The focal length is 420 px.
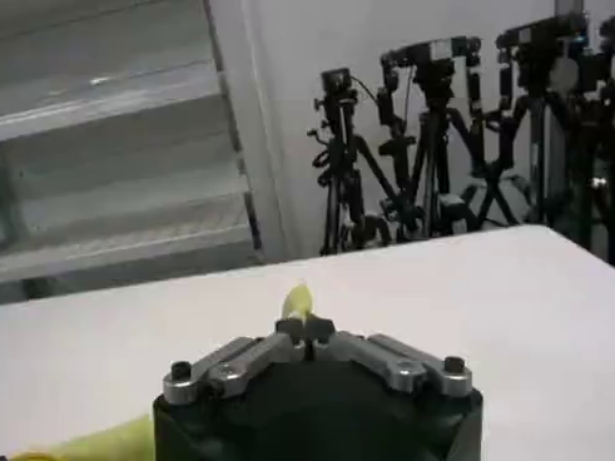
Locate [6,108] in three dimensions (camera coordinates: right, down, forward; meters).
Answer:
(-1.018, -0.413, 1.367)

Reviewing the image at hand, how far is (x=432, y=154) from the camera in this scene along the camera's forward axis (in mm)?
1139

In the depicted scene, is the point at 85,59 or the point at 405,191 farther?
the point at 85,59

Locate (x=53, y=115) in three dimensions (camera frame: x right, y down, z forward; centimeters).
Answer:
(-60.9, -27.4, 97.2)

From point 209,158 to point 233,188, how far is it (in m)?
0.126

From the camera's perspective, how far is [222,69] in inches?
33.55

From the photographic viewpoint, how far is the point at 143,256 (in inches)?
41.81

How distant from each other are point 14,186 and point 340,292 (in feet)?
4.652

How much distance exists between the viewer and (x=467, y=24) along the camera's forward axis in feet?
4.835

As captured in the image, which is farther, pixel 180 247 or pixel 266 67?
pixel 266 67

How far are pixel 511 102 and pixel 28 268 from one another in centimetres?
146.8

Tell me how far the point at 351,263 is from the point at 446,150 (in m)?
0.741

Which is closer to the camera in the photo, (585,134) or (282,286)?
(282,286)

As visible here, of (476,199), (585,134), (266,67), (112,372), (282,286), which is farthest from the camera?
(266,67)

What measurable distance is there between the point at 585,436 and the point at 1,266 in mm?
1365

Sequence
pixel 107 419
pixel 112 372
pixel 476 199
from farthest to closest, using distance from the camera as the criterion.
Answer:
1. pixel 476 199
2. pixel 112 372
3. pixel 107 419

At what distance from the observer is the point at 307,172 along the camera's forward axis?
1.566m

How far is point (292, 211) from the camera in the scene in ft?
5.230

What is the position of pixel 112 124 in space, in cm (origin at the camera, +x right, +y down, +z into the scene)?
(-64.7, -35.0, 135.4)

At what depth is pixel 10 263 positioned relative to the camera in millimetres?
1152

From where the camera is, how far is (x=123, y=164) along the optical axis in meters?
1.389

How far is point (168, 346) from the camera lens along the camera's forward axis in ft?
1.493

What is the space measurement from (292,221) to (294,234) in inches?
2.20
